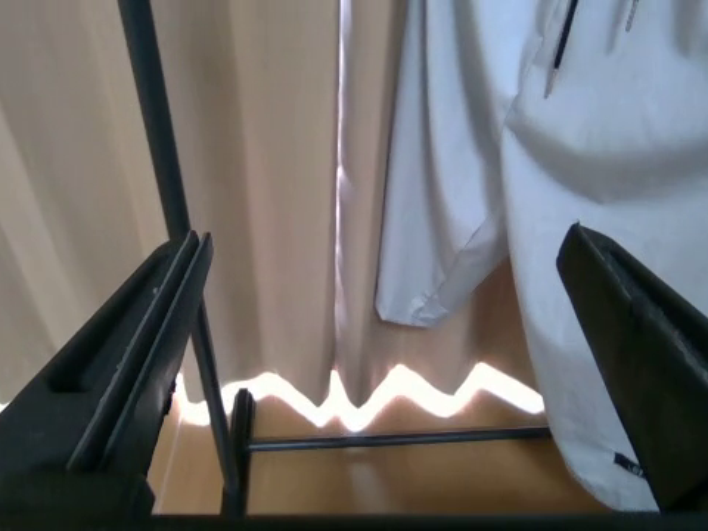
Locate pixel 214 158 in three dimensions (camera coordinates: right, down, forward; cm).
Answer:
(-18.4, -14.2, 63.2)

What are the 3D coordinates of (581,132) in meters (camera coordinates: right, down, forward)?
(0.189, -0.112, 0.401)

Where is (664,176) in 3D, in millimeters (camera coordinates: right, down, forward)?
(237, -69, 368)

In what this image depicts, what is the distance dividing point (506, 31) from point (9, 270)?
78.9 centimetres

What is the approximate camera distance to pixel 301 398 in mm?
912

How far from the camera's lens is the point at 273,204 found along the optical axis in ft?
2.229

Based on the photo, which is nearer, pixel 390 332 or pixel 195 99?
pixel 195 99

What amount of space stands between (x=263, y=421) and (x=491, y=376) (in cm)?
44.0

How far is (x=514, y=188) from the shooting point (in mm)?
472

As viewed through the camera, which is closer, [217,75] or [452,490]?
[217,75]

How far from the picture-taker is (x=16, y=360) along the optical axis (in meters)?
0.860

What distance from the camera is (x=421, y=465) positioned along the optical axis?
82.9 cm

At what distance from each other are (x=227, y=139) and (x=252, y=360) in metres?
0.441

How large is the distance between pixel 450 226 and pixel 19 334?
30.22 inches

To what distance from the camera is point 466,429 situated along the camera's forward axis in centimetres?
87.4

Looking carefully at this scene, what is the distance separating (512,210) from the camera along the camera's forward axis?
1.580 ft

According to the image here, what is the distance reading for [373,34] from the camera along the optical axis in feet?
1.631

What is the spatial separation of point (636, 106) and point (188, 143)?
0.485 meters

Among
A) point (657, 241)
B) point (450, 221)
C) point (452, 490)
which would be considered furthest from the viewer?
point (452, 490)

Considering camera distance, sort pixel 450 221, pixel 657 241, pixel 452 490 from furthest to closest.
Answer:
pixel 452 490
pixel 450 221
pixel 657 241

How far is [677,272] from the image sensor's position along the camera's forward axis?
0.393 m

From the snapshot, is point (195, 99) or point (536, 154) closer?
point (536, 154)

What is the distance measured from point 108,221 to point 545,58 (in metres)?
0.591
